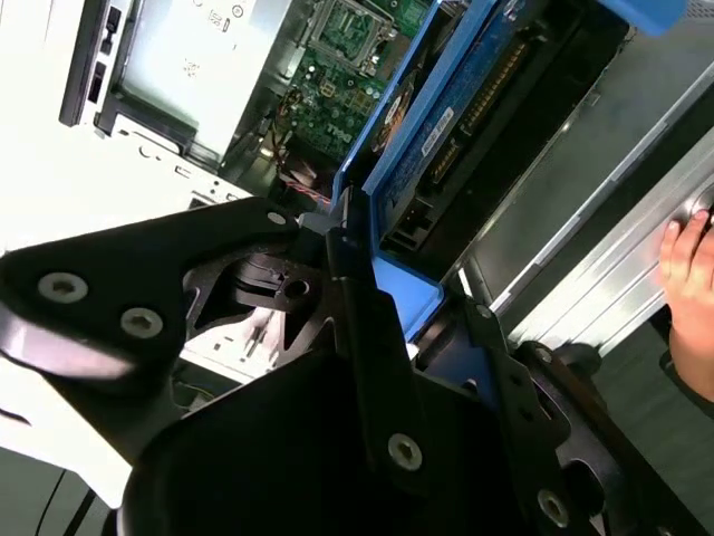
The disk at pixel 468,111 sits 12.6 cm from the camera.
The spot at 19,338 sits 6.1 cm from the camera.
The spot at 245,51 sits 27.2 cm from the camera.
